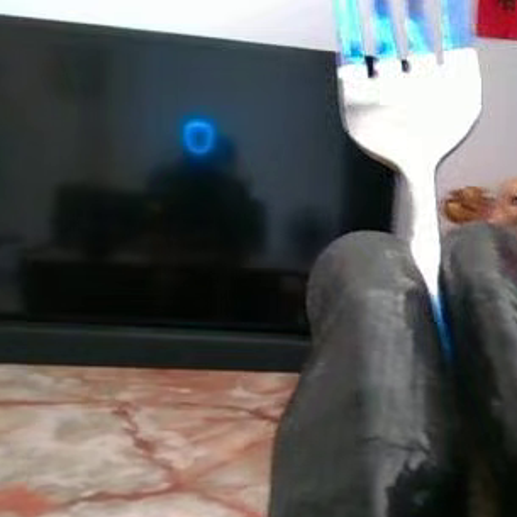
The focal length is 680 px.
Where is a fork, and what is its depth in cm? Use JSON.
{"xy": [407, 70], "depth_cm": 11.2}
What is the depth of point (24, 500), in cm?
50.3
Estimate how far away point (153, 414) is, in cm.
70.1
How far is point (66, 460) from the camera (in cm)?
57.4
